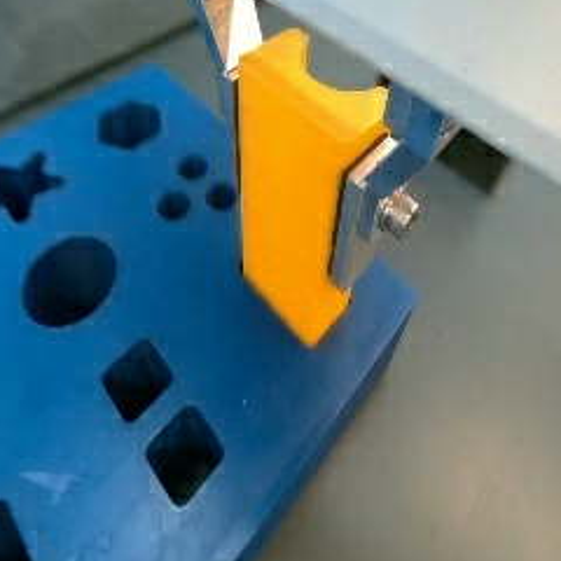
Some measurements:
Of the point at (267, 115) and the point at (548, 106), the one in front from the camera's view is the point at (548, 106).
The point at (225, 241) appears at a camera distance of nineteen centimetres.
Of the point at (501, 319) and the point at (97, 541), the one sitting further away is the point at (501, 319).
Of the two, the point at (333, 403) and the point at (337, 246), the farther is the point at (333, 403).
